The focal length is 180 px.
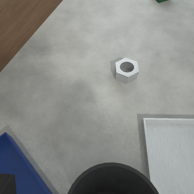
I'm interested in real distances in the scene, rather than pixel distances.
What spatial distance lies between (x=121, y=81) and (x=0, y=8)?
327 mm

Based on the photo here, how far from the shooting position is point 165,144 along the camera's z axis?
0.27 metres

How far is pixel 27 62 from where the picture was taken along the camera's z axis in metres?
0.36

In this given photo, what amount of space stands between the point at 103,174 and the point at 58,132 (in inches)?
5.18

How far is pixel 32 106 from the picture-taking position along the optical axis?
304 millimetres

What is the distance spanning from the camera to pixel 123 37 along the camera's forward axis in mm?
395

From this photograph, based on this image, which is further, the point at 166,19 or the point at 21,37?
the point at 21,37

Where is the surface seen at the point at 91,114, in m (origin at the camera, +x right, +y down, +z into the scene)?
(-0.009, 0.029, 0.295)

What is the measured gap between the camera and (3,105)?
0.30 meters

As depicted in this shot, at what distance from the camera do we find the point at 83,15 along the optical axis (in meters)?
0.44

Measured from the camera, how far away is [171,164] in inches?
9.82

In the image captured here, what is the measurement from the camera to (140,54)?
367mm

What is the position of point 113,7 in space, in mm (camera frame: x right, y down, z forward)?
(38, -212, 451)

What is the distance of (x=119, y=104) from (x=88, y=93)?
59 millimetres

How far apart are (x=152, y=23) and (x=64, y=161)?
344 mm
